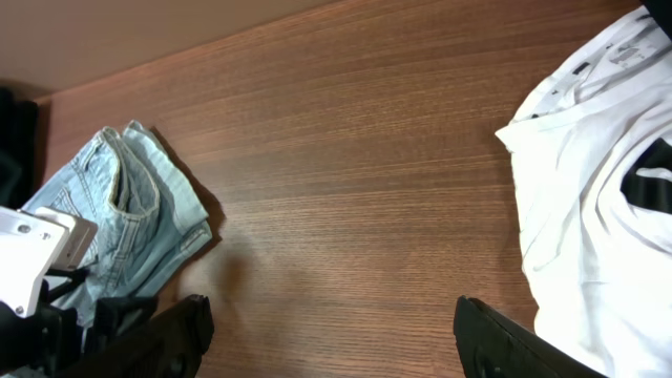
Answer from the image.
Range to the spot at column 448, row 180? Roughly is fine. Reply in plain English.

Depth: 28 cm.

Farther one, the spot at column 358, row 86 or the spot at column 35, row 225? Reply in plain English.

Farther: the spot at column 358, row 86

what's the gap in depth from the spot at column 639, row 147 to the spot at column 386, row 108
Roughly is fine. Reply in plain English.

10 cm, approximately.

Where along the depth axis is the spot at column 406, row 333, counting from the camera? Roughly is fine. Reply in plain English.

Its depth is about 26 cm.

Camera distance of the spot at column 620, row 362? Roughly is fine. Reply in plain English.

21 cm, roughly.

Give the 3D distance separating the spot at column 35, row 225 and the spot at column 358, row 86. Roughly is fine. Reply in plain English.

Estimated: 29 cm.

